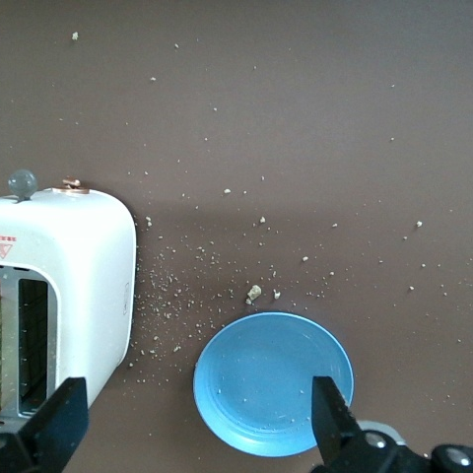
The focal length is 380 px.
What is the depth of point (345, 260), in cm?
46.1
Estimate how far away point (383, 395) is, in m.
0.49
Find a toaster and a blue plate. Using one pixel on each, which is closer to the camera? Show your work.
Toaster: at (56, 245), depth ≈ 30.3 cm
Blue plate: at (257, 367), depth ≈ 48.6 cm
Comparison: 30.3 < 48.6
Closer to the camera: toaster
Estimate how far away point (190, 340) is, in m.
0.49
